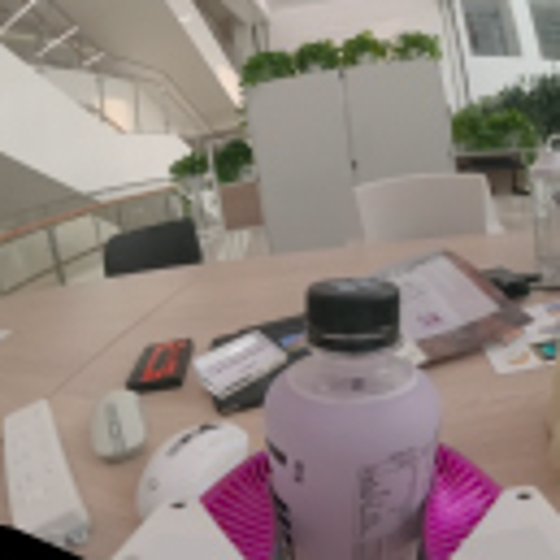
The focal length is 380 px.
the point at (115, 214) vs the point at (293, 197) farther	the point at (115, 214)
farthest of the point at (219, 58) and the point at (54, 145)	the point at (219, 58)
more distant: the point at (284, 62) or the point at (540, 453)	the point at (284, 62)
